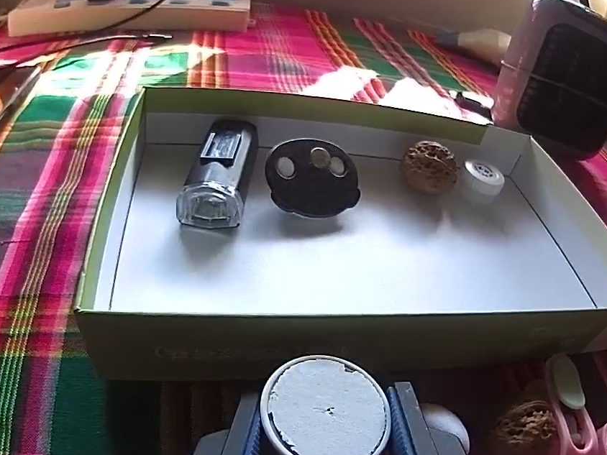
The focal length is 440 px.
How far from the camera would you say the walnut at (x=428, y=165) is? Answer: It's roughly 226mm from the lens.
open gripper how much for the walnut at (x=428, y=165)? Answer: That'd be about 31mm.
